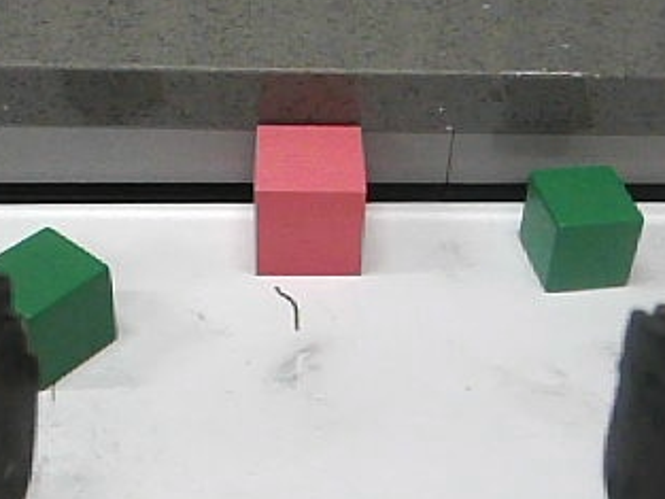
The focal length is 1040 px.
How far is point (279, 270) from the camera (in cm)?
57.5
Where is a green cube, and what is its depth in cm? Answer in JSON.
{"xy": [583, 221], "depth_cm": 55.1}
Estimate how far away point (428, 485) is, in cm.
47.0
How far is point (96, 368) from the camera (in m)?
0.518
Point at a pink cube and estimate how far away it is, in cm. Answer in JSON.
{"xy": [309, 168], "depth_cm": 55.9}
